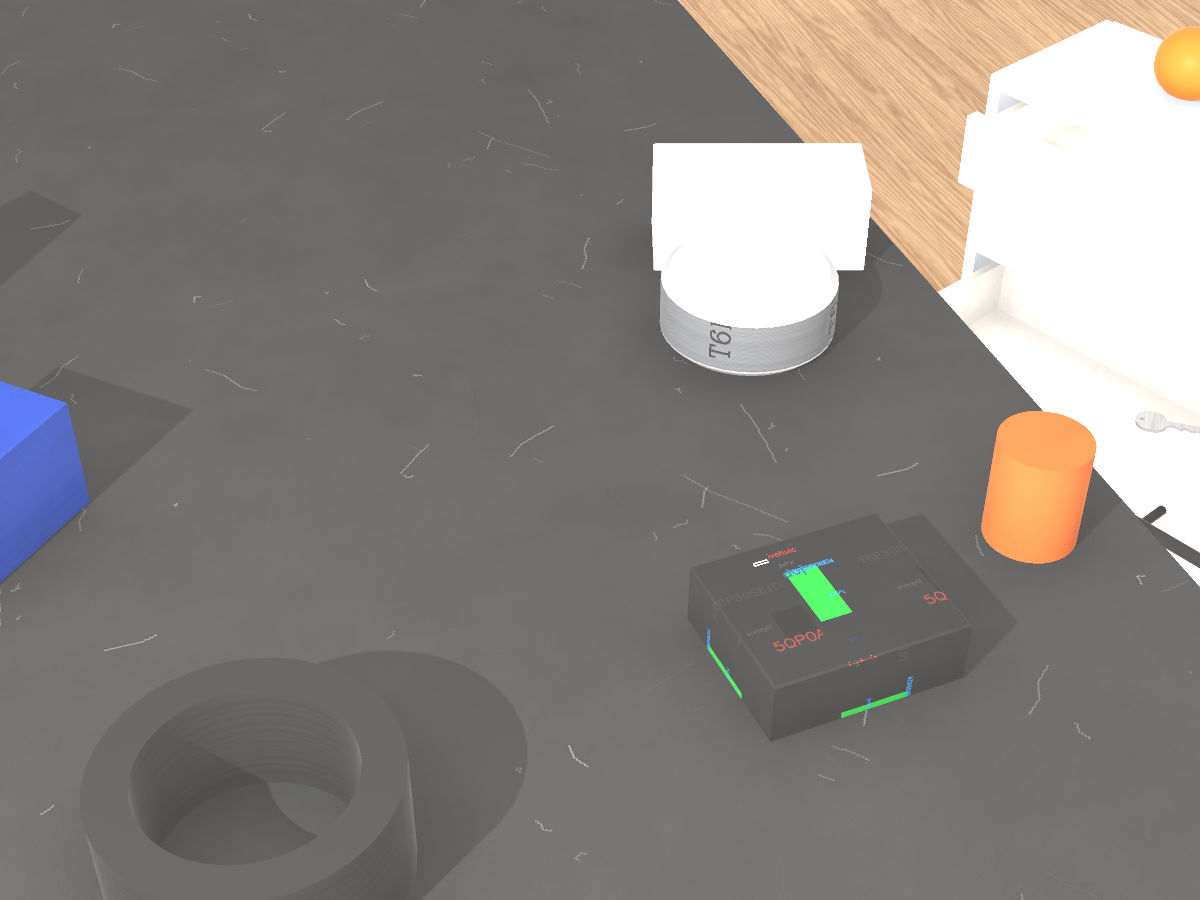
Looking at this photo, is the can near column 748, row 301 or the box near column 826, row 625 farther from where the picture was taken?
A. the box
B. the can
B. the can
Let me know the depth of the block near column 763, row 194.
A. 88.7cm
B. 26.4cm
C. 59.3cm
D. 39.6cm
A. 88.7cm
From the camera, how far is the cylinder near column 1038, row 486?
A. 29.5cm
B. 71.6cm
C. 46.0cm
B. 71.6cm
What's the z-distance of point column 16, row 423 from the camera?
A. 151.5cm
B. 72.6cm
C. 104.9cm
B. 72.6cm
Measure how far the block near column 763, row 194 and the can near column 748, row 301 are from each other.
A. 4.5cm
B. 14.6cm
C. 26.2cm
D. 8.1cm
D. 8.1cm
